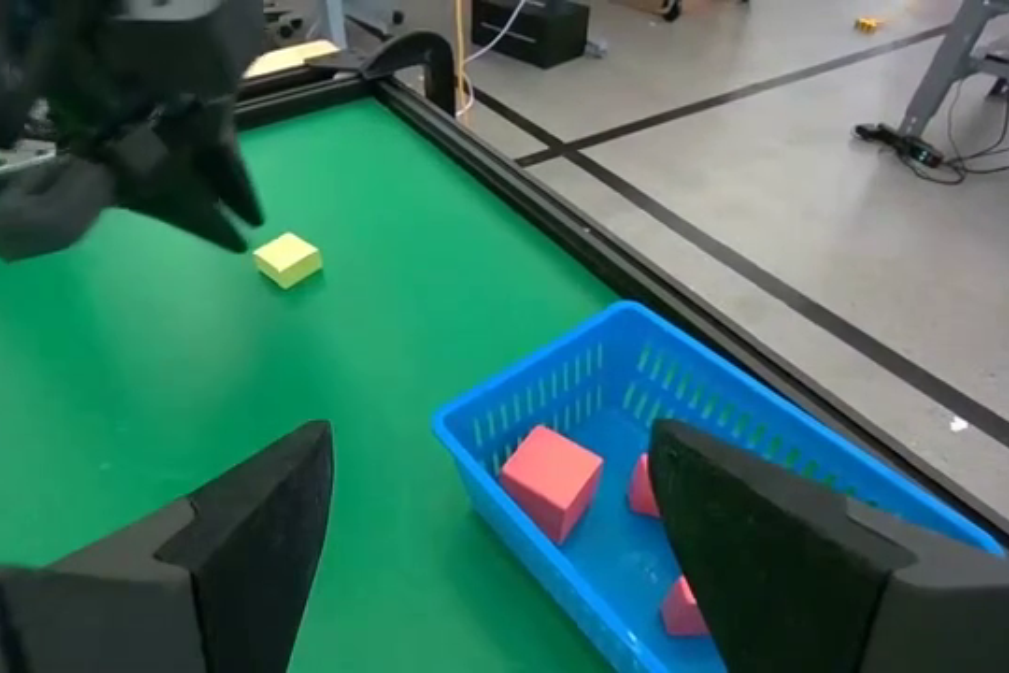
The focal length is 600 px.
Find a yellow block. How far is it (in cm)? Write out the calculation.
Position in the image: (288, 260)
Edge pixels: (264, 274), (310, 246)
Apparent size = √((310 - 264)² + (274 - 246)²) = 54 px
Physical size ≈ 3.3 cm
Depth = focal length · physical size / apparent size = 600 · 3.3 / 54 = 36.7 cm
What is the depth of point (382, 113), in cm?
54.2
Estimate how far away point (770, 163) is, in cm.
196.4
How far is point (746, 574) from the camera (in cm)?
7.7
